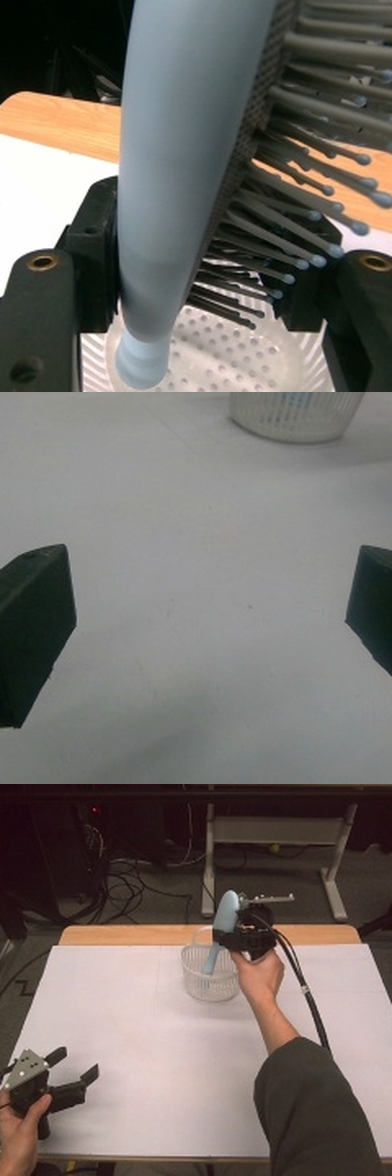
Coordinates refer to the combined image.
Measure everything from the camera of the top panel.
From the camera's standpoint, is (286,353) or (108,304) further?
(286,353)

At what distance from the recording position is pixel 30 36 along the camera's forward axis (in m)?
1.220

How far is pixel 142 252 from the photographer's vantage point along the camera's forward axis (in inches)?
2.76

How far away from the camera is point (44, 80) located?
133.5 cm

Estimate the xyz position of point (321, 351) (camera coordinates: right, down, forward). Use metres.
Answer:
(0.075, 0.094, 0.221)

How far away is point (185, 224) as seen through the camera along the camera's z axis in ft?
0.211

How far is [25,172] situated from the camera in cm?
35.7

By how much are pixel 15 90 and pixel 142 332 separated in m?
1.382

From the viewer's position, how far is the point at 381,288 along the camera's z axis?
2.71 inches

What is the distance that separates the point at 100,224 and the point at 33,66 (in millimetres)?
1421

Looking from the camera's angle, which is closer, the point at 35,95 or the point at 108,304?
the point at 108,304

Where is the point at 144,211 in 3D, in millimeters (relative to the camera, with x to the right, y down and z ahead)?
(-9, 3, 63)

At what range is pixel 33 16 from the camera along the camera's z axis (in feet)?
3.938

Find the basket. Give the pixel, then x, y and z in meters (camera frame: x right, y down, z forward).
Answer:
[239, 361], at (0.026, 0.102, 0.221)

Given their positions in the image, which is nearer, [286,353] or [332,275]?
[332,275]

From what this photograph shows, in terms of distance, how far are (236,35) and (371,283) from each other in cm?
5.3

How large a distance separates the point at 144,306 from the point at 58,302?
27 millimetres

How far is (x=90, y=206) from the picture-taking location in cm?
8.8

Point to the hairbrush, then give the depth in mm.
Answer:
(185, 155), 55 mm
